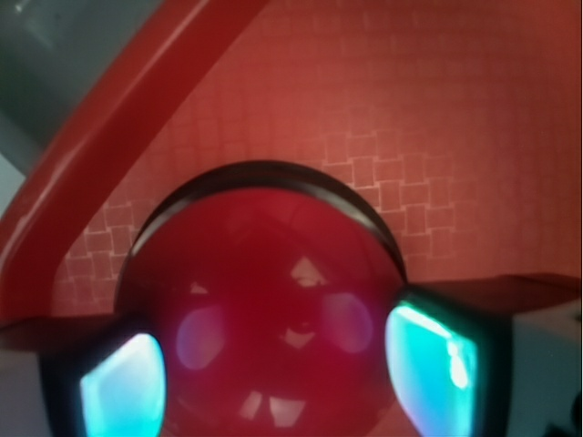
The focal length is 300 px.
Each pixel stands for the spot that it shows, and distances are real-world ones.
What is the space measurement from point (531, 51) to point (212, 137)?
0.372 feet

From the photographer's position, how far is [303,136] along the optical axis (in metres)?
0.095

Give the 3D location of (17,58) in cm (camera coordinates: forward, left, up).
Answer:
(9.7, 9.5, 6.0)

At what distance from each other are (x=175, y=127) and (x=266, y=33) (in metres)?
0.041

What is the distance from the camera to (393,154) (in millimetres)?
95

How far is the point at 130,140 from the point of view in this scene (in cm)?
8.8

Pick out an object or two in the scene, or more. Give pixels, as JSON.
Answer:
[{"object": "glossy dome", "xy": [265, 310]}]

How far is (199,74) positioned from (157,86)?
1.5 cm

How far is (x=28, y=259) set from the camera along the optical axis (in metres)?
0.086

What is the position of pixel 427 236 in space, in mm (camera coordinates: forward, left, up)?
(97, -49, -4)

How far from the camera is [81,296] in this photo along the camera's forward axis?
99mm

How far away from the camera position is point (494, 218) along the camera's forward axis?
0.317 ft

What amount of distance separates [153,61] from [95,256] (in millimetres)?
64

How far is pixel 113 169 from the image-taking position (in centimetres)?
9.1

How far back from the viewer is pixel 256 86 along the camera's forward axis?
0.308 ft
